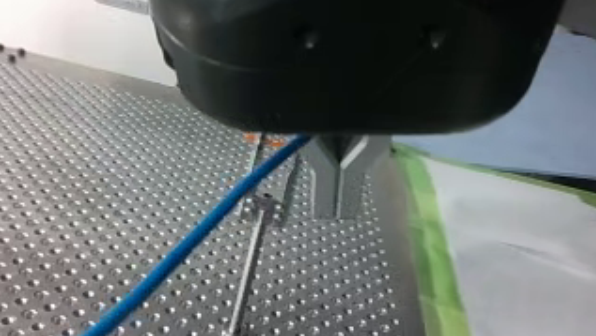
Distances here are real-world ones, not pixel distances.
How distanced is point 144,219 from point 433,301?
10.75 inches

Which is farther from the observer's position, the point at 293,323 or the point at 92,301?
the point at 293,323

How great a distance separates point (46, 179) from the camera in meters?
0.537

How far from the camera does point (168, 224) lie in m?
0.522

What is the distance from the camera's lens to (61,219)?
49.1 centimetres

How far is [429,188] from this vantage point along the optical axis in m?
0.723

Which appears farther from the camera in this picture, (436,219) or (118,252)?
(436,219)

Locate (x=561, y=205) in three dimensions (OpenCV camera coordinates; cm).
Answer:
(36.4, 5.2, 79.5)

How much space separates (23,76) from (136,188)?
28.6 cm

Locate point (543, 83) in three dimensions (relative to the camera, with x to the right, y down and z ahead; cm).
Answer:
(45.6, -15.7, 106.6)

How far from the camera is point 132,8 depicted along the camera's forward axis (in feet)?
4.025

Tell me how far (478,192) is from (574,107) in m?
0.374

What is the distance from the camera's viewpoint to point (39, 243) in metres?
0.457

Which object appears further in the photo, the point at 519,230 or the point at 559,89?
the point at 559,89

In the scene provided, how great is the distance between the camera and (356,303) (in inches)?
19.13

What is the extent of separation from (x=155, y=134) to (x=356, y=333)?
0.352 m

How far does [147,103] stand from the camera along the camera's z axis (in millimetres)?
743
